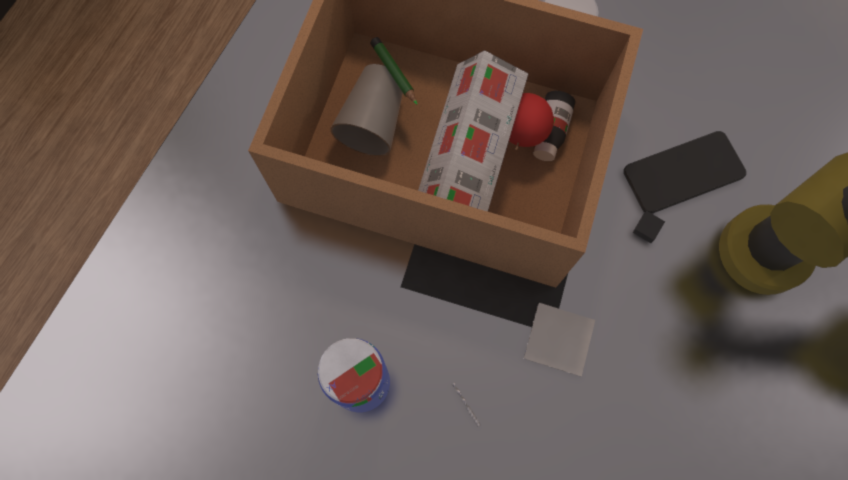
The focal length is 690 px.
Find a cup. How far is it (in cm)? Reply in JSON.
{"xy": [369, 113], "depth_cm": 89.9}
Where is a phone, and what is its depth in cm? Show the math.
Location: (684, 172)
Opposite edges: (633, 191), (735, 152)
Size in pixels = sqrt((735 - 633)^2 + (191 - 152)^2) = 109 px
Real size ≈ 16.0 cm
Depth = focal length * real size / size in pixels = 690 * 16.0 / 109 = 101.3 cm
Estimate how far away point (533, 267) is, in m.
0.867
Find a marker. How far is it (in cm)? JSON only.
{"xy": [393, 69], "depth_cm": 91.4}
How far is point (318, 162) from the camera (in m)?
0.787
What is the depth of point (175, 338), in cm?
89.7
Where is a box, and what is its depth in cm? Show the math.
Location: (474, 131)
Opposite edges: (441, 117), (508, 137)
Size in pixels = sqrt((508 - 441)^2 + (137 - 117)^2) = 70 px
Real size ≈ 9.1 cm
Depth = focal length * real size / size in pixels = 690 * 9.1 / 70 = 89.7 cm
